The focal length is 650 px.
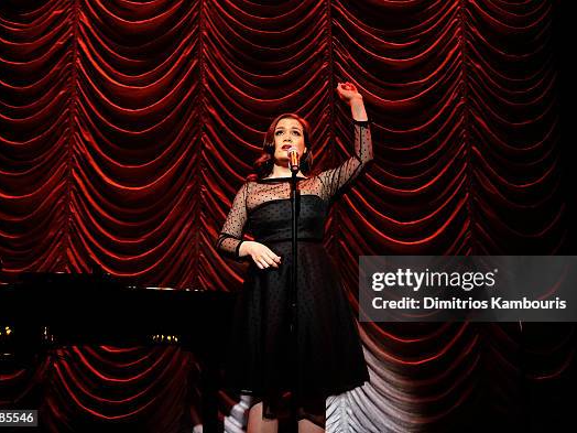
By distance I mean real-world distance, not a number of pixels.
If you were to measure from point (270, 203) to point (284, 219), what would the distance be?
95 millimetres

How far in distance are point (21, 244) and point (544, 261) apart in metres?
3.47

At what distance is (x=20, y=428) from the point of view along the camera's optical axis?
396cm

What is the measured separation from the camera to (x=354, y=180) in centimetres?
259

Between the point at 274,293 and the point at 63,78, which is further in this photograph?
the point at 63,78

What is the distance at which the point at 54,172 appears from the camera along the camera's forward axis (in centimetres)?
443

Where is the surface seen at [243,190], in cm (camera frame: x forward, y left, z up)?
(267, 18, 11)

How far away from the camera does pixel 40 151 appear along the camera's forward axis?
14.7 feet

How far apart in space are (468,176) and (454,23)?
3.64 ft

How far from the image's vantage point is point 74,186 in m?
4.38

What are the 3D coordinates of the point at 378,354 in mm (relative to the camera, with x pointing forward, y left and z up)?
(4058, -564, -865)

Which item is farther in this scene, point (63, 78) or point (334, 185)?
point (63, 78)

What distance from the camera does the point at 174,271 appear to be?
4.21 m

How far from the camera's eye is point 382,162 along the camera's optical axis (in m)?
4.30

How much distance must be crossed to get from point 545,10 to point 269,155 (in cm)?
292

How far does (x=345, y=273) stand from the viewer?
418cm

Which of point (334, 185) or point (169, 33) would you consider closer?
point (334, 185)

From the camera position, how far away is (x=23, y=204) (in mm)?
4407

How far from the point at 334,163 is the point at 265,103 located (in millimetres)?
621

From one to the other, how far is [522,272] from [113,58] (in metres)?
3.15

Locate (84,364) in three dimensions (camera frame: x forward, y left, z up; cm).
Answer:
(412, 129, -93)
